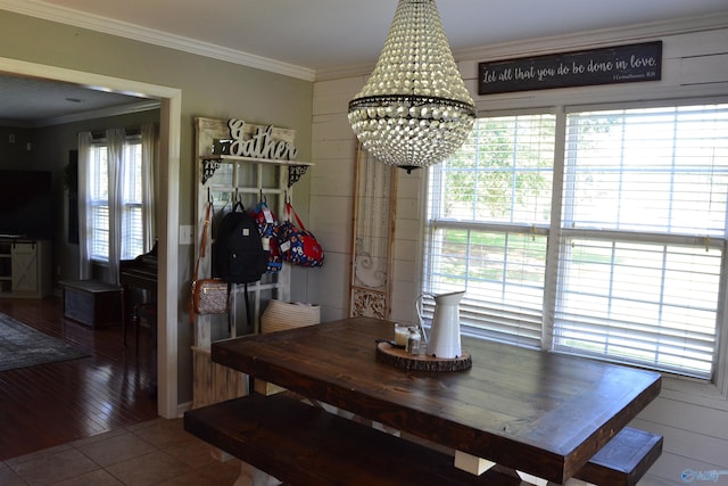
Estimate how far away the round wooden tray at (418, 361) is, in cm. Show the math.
Edges: (375, 352), (471, 366)
Actual size ≈ 38.4 cm
Size in the image = √((471 - 375)² + (366 - 352)²) = 97 px
Focal length ≈ 600 px
Distance from the camera = focal length · actual size / size in the image = 600 · 38.4 / 97 = 237.5 cm
